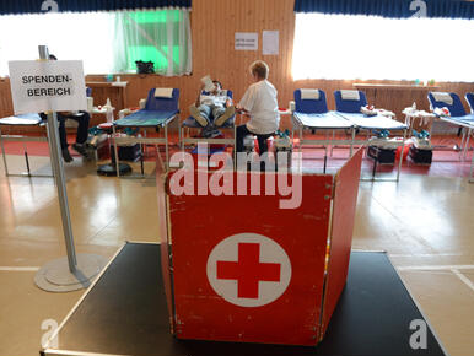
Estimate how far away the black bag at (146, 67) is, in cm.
691.0
